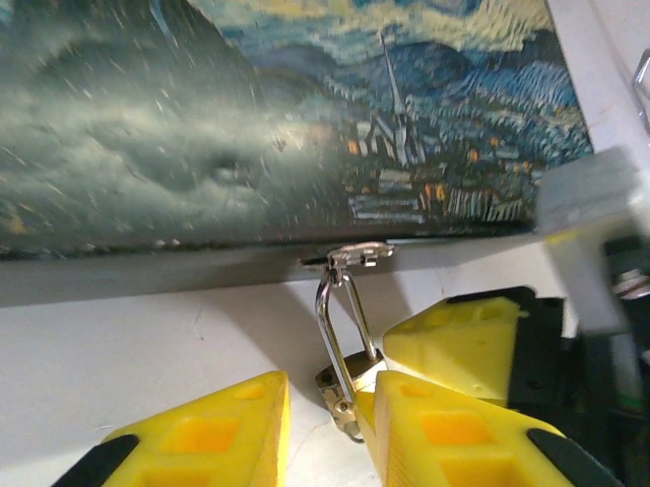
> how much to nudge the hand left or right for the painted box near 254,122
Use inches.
left by 0.8 inches
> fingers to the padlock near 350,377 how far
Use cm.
6.7 centimetres
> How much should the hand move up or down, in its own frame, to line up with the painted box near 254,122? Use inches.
up by 2.2 inches
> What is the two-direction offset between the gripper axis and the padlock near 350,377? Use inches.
right by 0.3 inches and down by 1.8 inches
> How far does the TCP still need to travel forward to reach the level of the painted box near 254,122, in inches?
1.3 inches
